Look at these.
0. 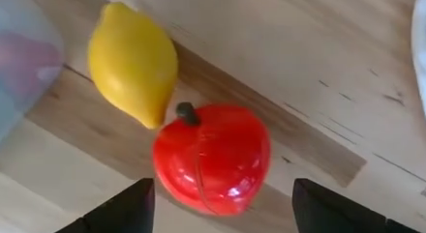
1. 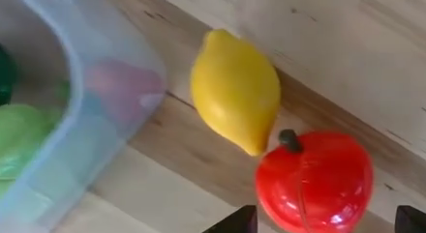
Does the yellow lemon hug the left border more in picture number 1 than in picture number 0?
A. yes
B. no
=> B. no
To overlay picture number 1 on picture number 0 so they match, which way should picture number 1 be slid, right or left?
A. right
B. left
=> B. left
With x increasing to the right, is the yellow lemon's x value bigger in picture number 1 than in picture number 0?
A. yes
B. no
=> A. yes
